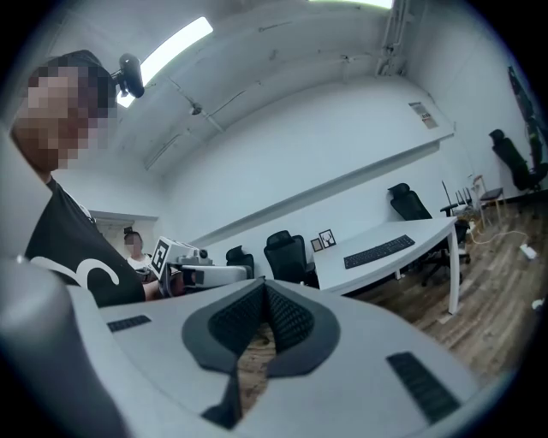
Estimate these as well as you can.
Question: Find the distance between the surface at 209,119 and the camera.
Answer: Approx. 146.7 cm

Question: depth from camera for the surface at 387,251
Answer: Approx. 55.8 cm

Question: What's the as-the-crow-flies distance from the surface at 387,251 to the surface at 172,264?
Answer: Approx. 89.9 cm

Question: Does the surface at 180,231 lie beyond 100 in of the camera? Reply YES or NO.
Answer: NO

